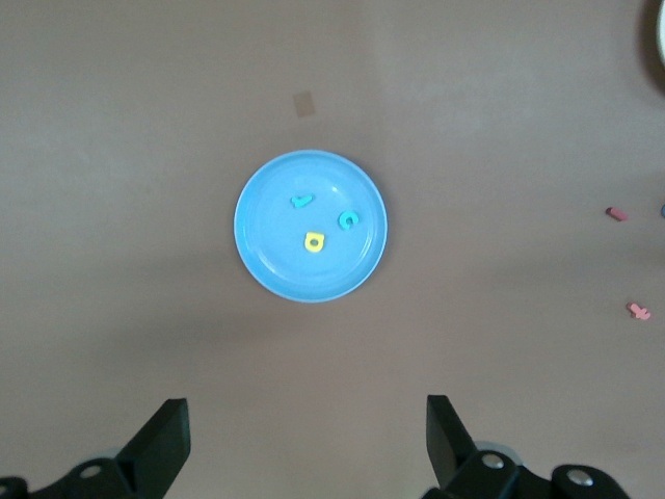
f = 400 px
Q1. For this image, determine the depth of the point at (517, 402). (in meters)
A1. 0.604 meters

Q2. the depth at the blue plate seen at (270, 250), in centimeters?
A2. 54.1 centimeters

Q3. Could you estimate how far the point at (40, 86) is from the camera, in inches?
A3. 19.8 inches

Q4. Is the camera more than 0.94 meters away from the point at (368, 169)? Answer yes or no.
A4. No

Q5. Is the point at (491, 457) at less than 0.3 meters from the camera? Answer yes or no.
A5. Yes

